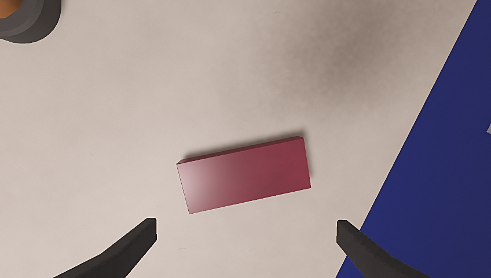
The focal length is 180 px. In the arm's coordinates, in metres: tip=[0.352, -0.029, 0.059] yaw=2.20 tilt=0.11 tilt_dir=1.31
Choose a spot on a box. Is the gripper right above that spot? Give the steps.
Box: pixel (244, 174)
Spot straight below the gripper: (239, 165)
Gap right in the picture ≈ 0.005 m
Gap up in the picture ≈ -0.011 m
Picture right, in the arm's axes = (cos(yaw), sin(yaw)) = (cos(2.20), sin(2.20)) = (-0.589, 0.808)
Picture up, in the arm's axes = (-sin(yaw), cos(yaw)) = (-0.808, -0.589)
Move = gap right × picture right + gap up × picture up = 0.005 × (-0.589, 0.808) + (-0.011) × (-0.808, -0.589) = (0.006, 0.011) m
New position = tip + move = (0.352, -0.029) + (0.006, 0.011) = (0.358, -0.018) m
Distance to move = √(0.006² + 0.011²) = 0.013 m
Lined up (within 0.02 m)? 0.013 < 0.02, so yes
